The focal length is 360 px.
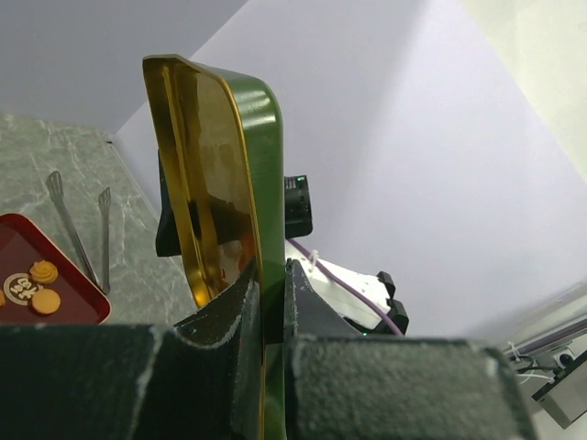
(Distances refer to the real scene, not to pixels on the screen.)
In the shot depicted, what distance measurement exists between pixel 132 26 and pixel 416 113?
0.633 meters

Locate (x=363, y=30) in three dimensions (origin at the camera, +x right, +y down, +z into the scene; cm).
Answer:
(16.2, -43.6, 81.0)

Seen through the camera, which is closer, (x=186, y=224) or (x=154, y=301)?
(x=186, y=224)

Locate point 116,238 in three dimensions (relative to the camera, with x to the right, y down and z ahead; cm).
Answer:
(-38.5, 3.6, 78.0)

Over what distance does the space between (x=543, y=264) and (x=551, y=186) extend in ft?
0.557

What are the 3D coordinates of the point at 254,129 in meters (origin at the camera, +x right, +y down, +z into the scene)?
(-0.010, -0.025, 0.095)

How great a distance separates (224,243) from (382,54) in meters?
0.768

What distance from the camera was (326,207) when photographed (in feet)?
2.898

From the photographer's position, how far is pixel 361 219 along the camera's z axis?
2.831ft

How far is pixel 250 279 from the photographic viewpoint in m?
0.115

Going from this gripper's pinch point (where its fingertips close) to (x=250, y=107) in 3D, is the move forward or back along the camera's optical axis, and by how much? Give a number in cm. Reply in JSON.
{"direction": "back", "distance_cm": 5.3}

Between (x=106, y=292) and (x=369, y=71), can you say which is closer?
(x=106, y=292)

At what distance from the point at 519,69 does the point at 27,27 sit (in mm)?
950

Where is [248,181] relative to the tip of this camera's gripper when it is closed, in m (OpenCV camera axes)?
(-0.006, -0.029, -0.048)

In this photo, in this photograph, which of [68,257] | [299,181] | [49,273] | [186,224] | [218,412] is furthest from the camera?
[68,257]

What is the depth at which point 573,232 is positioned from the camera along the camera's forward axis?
75.5cm

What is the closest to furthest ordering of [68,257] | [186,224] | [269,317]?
[269,317] < [186,224] < [68,257]

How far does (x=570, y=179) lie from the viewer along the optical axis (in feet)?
2.443

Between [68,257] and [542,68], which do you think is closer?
[68,257]

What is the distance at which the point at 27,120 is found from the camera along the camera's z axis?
2.504 feet

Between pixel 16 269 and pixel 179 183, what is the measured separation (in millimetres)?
511

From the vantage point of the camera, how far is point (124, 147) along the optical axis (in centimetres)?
102.0

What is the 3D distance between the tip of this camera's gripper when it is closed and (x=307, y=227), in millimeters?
289

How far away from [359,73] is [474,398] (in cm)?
88.1

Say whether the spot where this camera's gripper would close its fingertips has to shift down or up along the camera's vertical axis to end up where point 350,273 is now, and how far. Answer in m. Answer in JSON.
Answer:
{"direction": "down", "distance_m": 0.055}

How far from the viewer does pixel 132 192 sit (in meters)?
0.924

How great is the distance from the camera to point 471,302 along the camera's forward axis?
81.7 cm
